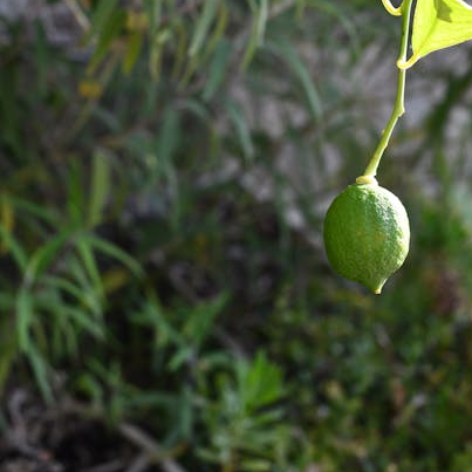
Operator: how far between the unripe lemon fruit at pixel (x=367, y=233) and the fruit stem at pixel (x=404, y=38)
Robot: 8.8 cm
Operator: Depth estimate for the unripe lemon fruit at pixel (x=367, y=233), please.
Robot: 65.0 cm
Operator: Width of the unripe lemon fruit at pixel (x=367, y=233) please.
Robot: 3.6 cm
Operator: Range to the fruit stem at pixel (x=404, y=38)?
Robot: 61.6 cm
